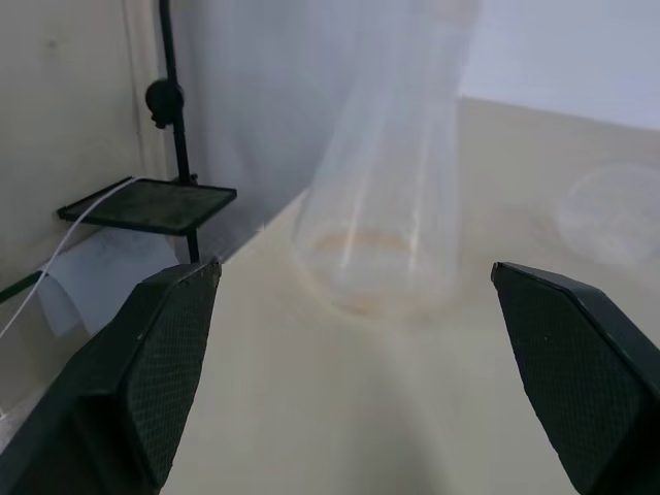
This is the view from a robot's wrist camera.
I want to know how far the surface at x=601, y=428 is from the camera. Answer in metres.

0.064

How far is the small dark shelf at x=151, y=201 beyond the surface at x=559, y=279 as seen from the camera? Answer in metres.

0.717

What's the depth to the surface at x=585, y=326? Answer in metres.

0.068

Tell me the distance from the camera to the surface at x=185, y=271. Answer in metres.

0.085

